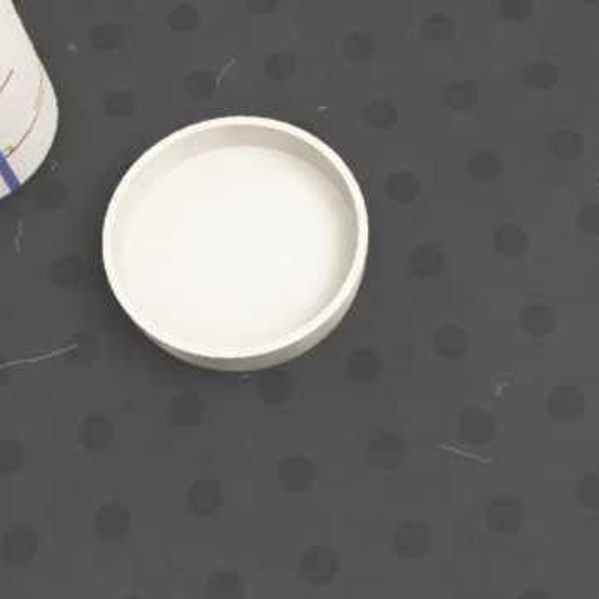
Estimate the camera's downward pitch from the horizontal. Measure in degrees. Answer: ~67 deg
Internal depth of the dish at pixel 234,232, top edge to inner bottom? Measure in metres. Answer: ~0.015 metres
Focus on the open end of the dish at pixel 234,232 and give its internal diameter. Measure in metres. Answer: ~0.086 metres
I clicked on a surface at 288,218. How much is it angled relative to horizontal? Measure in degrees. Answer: ~0 deg
